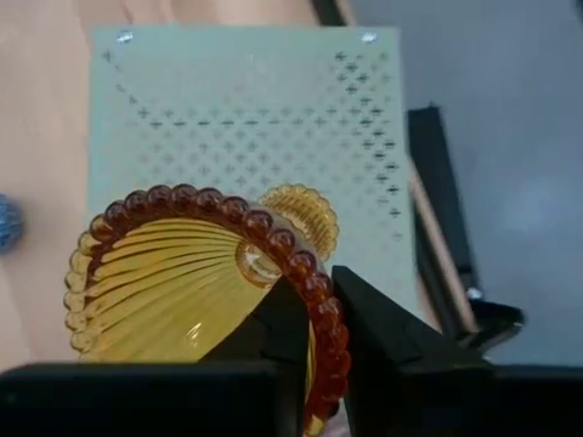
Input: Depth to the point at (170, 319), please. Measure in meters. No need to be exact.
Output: about 0.12 meters
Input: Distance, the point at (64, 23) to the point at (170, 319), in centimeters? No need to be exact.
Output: about 42 centimeters
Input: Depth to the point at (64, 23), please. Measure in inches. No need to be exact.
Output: about 16 inches
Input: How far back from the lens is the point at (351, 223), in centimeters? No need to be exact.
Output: about 27 centimeters
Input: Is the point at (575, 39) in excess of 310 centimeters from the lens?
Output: no
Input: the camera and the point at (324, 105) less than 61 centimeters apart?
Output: yes
